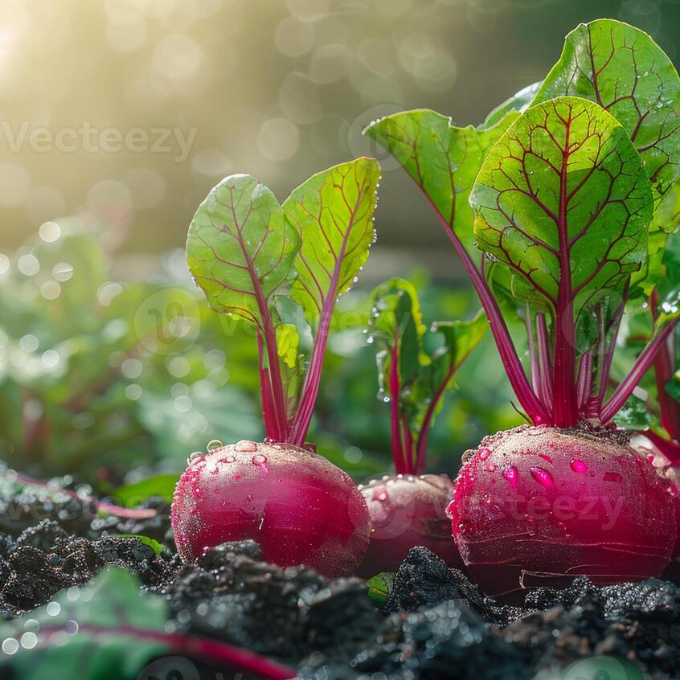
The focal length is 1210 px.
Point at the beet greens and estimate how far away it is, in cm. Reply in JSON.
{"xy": [284, 273], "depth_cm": 46.8}
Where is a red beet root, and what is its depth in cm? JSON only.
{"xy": [560, 509], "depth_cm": 43.6}
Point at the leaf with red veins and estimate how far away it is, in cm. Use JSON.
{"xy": [563, 206], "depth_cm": 43.2}
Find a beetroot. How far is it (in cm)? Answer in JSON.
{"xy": [280, 296], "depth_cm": 48.9}
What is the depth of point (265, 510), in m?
0.441
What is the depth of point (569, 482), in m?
0.437
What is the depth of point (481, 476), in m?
0.450
